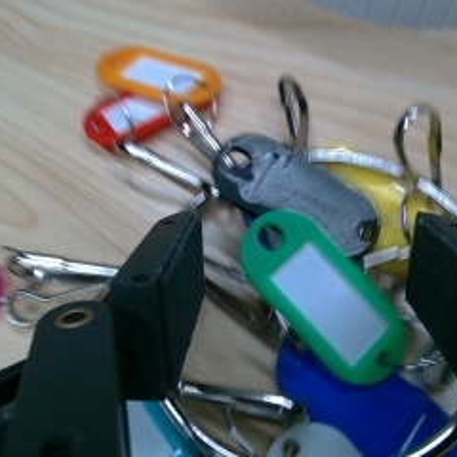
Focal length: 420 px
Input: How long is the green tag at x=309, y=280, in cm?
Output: It's 4.7 centimeters long.
